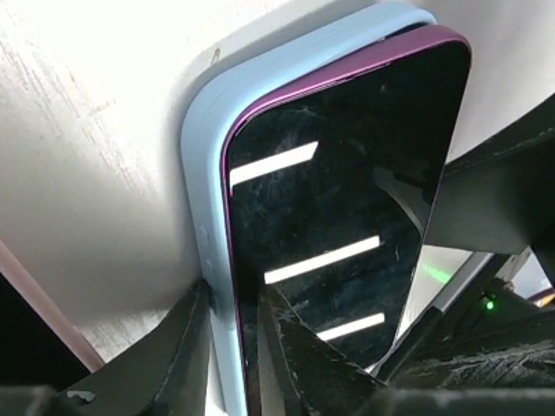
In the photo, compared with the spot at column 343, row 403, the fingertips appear higher.
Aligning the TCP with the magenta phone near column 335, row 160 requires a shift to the right.
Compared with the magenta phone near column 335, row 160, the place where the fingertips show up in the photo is lower.
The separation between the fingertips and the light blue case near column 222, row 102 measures 5.9 cm.
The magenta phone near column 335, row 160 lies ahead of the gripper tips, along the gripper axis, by 1.4 cm.
